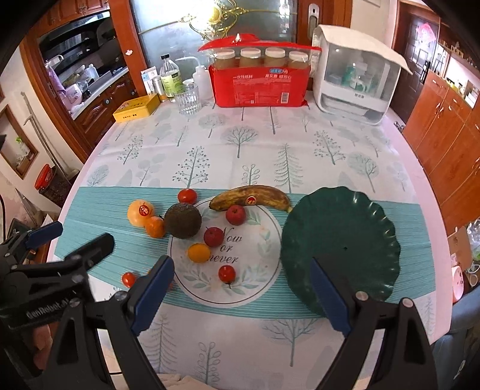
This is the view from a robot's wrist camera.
(1) How wide is the yellow fruit located at column 199, row 252, so I know how far to open the claw? Reply in plain English.
Solution: A grasp on the yellow fruit located at column 199, row 252 requires a jaw opening of about 0.040 m.
(2) Figure out whether the dark avocado located at column 183, row 220 or the yellow tin located at column 136, row 108 is nearer the camera. Reply in plain English.
Solution: Depth-wise, of the yellow tin located at column 136, row 108 and the dark avocado located at column 183, row 220, the nearer is the dark avocado.
(3) Which one's further back, the white appliance located at column 357, row 75 or the round white mat located at column 258, row 285? Reply in plain English.
Solution: Seen from the camera, of the white appliance located at column 357, row 75 and the round white mat located at column 258, row 285 the further one is the white appliance.
(4) Compute the depth of the empty dark green plate located at column 342, row 246 in camera coordinates. Reply in plain English.
Solution: The depth at the empty dark green plate located at column 342, row 246 is 0.281 m.
